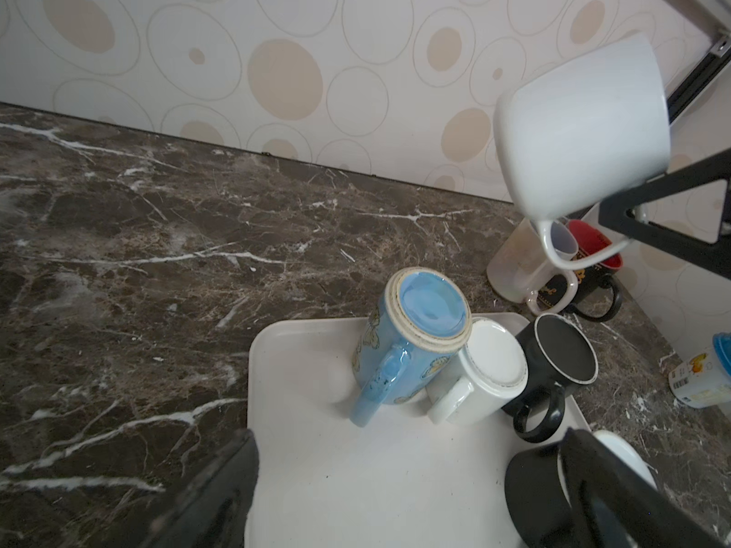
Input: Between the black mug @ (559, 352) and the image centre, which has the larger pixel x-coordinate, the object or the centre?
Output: the object
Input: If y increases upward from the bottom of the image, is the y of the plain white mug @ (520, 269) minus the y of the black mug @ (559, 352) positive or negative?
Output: positive
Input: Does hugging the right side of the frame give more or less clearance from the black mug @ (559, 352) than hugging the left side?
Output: less
